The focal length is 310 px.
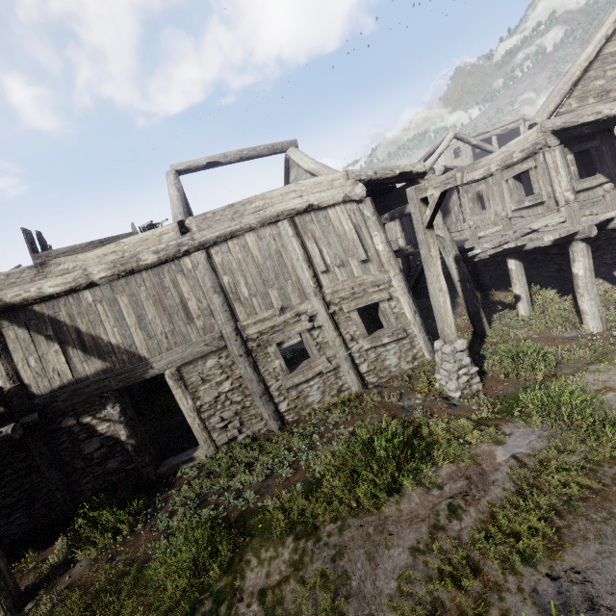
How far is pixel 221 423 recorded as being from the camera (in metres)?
7.85

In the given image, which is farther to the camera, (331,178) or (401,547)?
(331,178)

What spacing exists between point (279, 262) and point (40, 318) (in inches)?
220

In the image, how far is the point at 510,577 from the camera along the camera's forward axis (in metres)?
3.45

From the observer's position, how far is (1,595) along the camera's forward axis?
503 cm

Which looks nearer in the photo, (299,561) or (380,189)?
(299,561)

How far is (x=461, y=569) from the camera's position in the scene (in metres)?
3.67

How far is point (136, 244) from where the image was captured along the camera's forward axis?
24.3 ft

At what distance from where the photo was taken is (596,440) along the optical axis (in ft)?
15.7

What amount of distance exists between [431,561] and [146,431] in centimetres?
972

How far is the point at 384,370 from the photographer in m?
8.88

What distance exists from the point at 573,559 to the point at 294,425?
5.55 metres

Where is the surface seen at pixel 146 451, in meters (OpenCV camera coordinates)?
(-3.94, 3.51, 7.52)

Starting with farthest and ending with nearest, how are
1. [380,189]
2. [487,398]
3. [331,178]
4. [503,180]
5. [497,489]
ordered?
[503,180] > [380,189] > [331,178] > [487,398] > [497,489]

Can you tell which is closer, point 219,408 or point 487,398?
point 487,398

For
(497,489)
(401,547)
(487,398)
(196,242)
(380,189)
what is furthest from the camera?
(380,189)

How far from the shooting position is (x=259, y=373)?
804cm

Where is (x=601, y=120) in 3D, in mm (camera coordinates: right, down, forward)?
(8230, -5257, 8648)

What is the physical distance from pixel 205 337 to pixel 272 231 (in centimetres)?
323

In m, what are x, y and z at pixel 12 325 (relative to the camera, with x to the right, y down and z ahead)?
(-6.58, 0.40, 6.84)

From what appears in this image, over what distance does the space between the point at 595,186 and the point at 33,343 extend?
56.0 ft

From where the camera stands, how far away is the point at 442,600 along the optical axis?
3453mm

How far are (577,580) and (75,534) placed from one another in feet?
27.0
